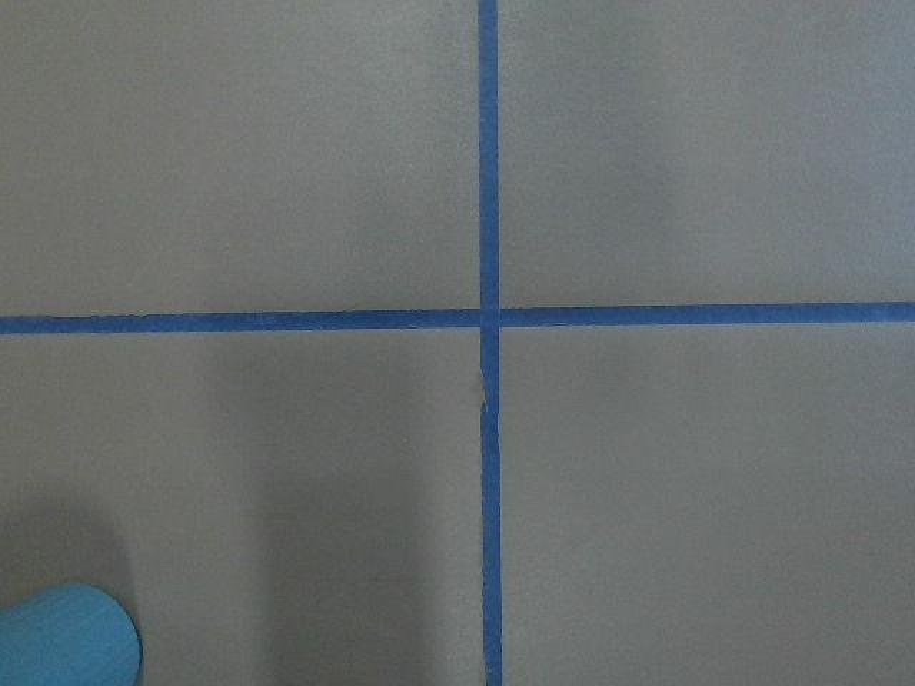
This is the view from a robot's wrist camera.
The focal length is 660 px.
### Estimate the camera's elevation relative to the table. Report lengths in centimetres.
approximately 34.9 cm

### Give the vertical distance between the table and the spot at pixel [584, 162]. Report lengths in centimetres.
approximately 0.0 cm

